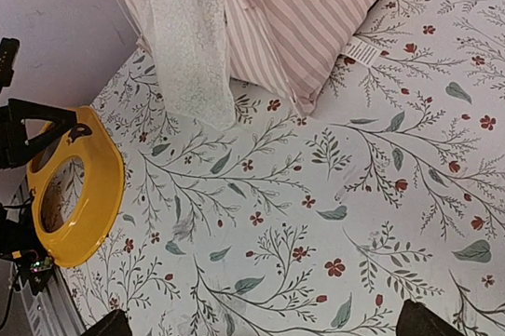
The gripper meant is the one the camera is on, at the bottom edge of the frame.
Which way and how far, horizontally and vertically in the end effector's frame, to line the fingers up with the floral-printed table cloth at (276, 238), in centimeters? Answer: 1.2 centimeters right, then 9.9 centimeters down
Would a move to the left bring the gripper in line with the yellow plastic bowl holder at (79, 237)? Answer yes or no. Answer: yes
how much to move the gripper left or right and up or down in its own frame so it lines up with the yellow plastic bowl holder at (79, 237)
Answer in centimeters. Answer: 25.1 centimeters left, then 16.2 centimeters down
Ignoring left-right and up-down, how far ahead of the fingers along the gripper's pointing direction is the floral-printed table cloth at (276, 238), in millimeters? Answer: ~175 millimeters
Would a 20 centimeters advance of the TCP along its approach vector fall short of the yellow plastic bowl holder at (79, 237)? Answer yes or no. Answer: yes
